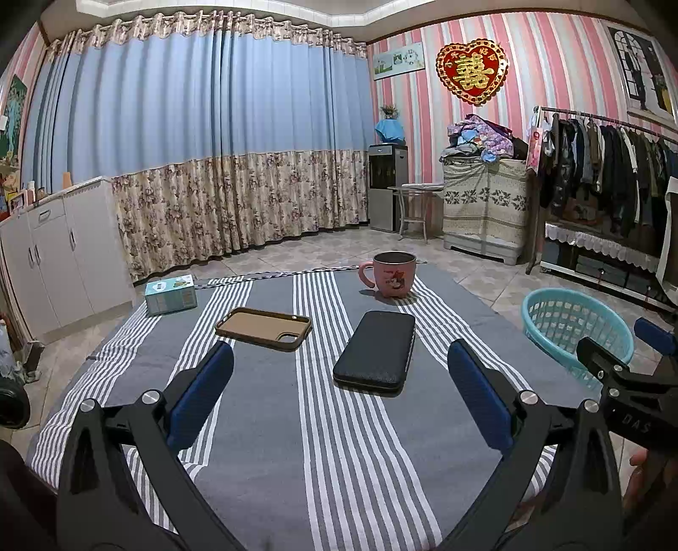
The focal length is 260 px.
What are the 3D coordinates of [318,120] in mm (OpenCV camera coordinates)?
(-223, -1641, 2548)

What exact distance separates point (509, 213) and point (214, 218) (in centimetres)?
252.8

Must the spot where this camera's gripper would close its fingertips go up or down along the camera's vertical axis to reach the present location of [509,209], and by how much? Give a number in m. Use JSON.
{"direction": "up", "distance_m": 0.516}

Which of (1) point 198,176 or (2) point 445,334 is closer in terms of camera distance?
(2) point 445,334

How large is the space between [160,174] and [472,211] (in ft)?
8.76

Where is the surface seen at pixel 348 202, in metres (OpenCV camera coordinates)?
(0.117, -0.799, 3.062)

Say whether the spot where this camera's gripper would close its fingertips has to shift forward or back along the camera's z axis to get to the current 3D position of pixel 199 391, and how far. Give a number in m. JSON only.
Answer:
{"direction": "back", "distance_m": 0.055}

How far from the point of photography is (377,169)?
9.517 feet

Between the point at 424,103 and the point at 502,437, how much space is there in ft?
10.41

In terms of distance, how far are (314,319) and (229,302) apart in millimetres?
184

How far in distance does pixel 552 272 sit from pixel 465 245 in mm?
851

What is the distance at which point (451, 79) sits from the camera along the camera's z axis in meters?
2.04

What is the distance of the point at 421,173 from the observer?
277.0cm

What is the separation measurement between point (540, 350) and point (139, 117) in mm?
2674

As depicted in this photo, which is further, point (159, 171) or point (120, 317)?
point (159, 171)

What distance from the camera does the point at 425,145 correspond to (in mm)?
2603

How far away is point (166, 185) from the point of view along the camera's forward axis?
1.80 metres

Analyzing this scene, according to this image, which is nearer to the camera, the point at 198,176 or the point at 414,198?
the point at 198,176

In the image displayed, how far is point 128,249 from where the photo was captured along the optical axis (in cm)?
165.9

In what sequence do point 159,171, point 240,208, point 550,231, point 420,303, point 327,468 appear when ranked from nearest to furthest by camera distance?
point 327,468 < point 420,303 < point 550,231 < point 159,171 < point 240,208

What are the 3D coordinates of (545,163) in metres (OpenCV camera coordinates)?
(1.597, -0.818, 1.423)

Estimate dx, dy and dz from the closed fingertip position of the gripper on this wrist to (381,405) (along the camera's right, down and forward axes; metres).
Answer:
(0.045, 0.105, 0.112)

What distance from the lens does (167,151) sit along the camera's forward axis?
5.608ft

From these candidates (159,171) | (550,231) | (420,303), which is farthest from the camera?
(159,171)

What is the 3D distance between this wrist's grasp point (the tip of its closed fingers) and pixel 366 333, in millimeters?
224

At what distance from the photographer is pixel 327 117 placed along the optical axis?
2599 mm

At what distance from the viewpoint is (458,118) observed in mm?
2186
